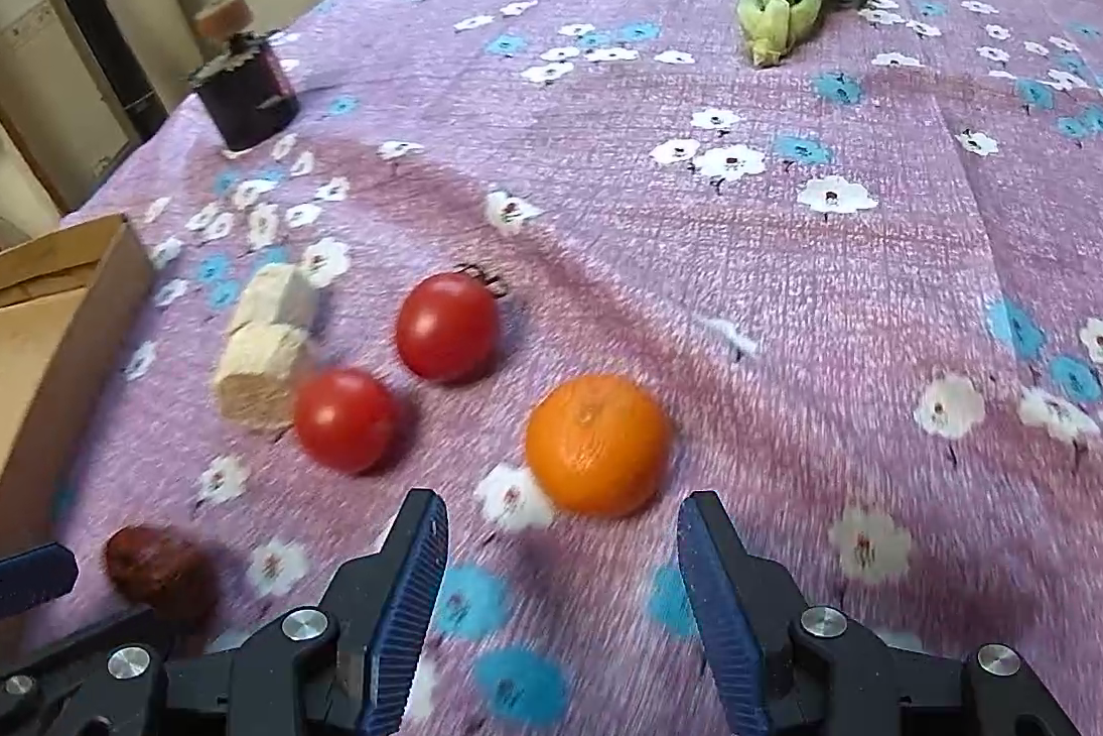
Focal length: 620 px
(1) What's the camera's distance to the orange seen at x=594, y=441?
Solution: 13 centimeters
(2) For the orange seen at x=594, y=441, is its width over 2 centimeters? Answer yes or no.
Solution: yes
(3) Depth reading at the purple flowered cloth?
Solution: 15 centimeters
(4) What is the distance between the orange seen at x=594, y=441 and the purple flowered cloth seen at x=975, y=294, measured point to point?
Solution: 12 centimeters
